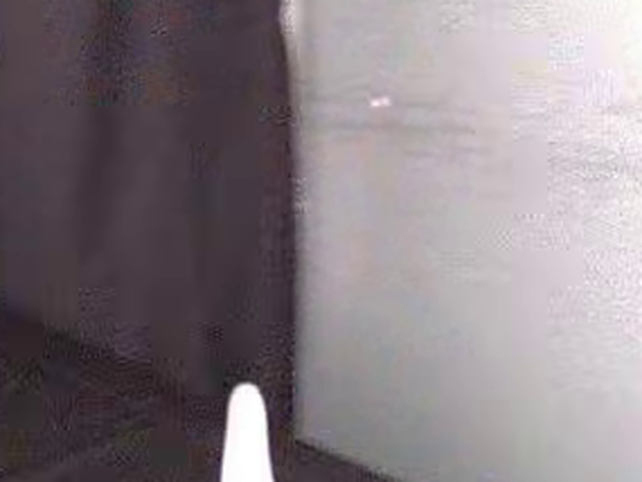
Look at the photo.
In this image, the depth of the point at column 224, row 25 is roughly 85 cm.
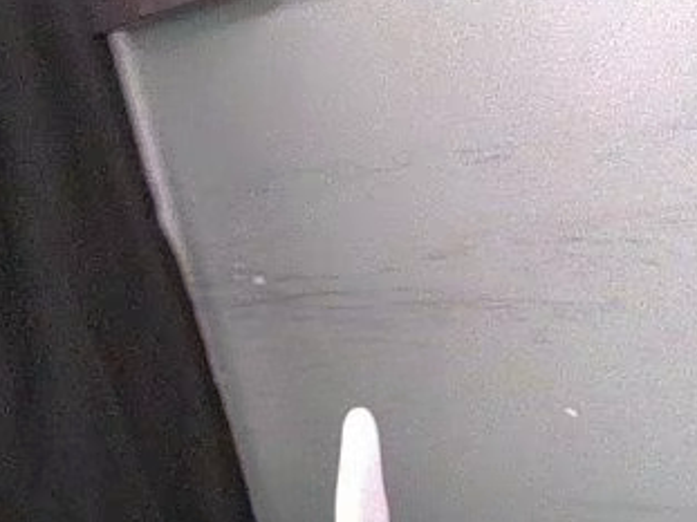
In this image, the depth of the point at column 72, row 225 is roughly 94 cm.
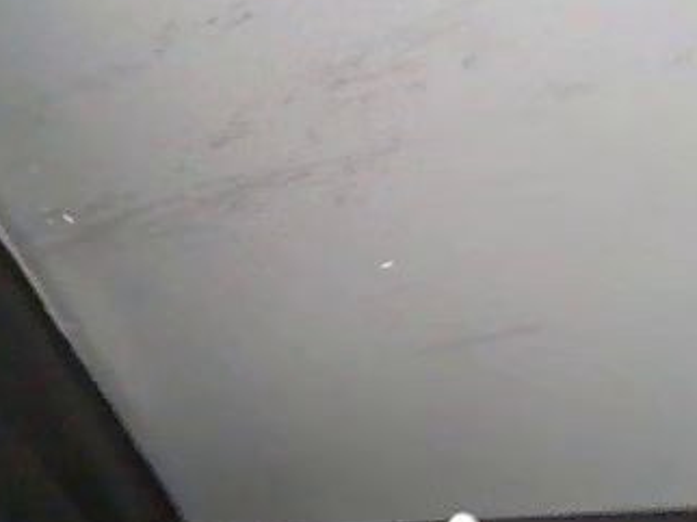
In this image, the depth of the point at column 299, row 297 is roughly 81 cm.
